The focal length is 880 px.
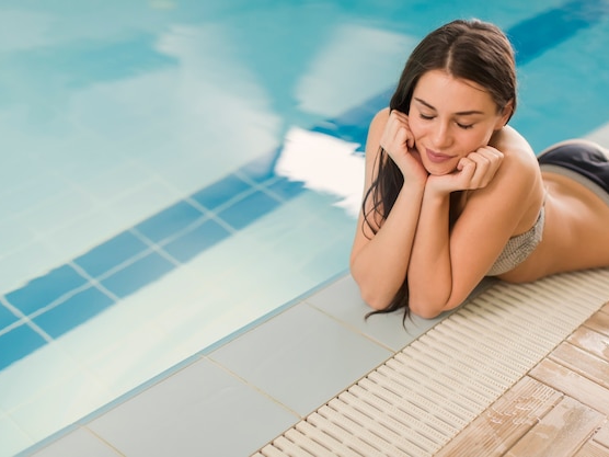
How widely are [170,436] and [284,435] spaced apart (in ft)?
1.08

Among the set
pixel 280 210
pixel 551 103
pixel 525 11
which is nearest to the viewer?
pixel 280 210

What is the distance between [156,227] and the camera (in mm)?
4130

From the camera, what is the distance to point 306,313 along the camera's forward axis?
3078 millimetres

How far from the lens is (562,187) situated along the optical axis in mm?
3428

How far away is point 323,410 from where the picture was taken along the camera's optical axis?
8.65 feet

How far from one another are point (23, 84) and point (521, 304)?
3503mm

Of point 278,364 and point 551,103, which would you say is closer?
point 278,364

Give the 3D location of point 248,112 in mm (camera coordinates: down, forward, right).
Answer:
(-687, 5182, -334)

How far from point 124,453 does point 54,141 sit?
8.83ft

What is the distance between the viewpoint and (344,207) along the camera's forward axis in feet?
14.5

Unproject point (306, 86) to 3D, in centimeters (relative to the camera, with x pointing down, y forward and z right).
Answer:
(-89, 550, 1)

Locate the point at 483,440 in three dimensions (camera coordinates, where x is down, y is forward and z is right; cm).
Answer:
(61, 254, 52)

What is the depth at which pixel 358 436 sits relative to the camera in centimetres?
254

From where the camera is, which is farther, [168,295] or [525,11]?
[525,11]

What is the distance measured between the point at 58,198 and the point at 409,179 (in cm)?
219

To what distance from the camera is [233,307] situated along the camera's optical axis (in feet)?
12.2

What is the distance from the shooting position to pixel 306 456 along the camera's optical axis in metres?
2.46

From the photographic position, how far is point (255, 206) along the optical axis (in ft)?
14.1

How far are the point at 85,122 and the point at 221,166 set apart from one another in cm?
92

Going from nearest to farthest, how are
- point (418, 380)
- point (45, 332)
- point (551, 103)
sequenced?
point (418, 380) → point (45, 332) → point (551, 103)

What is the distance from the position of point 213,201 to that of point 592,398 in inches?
86.8

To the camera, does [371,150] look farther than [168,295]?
No
